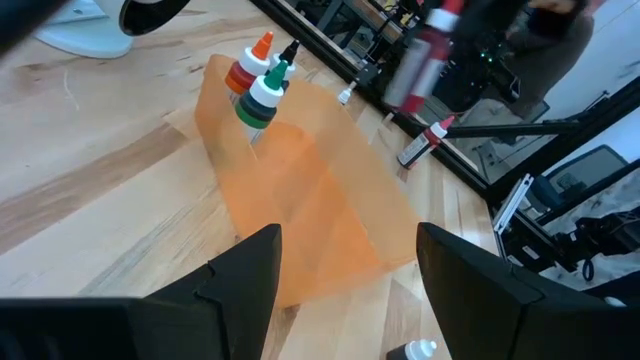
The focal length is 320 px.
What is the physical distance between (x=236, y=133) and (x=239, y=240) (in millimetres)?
95

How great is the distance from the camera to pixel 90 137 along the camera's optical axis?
0.267 meters

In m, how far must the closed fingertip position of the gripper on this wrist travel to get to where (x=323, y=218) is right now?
0.268

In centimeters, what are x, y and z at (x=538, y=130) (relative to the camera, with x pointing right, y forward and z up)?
(45.7, 67.8, 11.2)

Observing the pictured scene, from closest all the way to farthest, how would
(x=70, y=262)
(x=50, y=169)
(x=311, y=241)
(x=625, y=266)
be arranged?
(x=70, y=262)
(x=50, y=169)
(x=311, y=241)
(x=625, y=266)

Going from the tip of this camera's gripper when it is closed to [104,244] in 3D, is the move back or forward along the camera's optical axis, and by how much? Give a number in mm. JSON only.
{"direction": "forward", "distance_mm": 110}

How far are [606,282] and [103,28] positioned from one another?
2.892 metres

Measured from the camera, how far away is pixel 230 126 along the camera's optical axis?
11.61 inches

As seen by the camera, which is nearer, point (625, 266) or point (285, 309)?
point (285, 309)

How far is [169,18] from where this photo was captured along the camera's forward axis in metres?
0.342

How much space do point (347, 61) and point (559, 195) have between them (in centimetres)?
350.3

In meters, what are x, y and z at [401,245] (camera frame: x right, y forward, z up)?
(0.090, 0.369, -0.071)

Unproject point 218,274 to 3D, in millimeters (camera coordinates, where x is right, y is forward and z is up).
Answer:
(-22, 70, -20)

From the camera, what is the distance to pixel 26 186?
215mm

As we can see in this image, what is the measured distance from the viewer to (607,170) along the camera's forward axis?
3156 millimetres

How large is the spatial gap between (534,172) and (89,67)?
814mm

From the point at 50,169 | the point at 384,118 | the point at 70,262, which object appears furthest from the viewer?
the point at 384,118

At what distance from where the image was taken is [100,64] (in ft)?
1.074

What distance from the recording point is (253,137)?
0.314 metres

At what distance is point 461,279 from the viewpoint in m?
0.077

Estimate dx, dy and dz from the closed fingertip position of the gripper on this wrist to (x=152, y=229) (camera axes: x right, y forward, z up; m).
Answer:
(-0.141, 0.138, -0.016)

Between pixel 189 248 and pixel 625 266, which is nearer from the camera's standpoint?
pixel 189 248

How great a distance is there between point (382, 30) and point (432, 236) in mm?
2171

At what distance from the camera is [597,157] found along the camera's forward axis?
3246 millimetres

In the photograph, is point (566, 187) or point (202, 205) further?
point (566, 187)

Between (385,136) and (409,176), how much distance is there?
10.9 centimetres

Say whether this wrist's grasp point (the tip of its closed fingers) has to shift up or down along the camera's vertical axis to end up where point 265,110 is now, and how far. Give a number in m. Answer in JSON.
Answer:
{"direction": "up", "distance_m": 0.085}
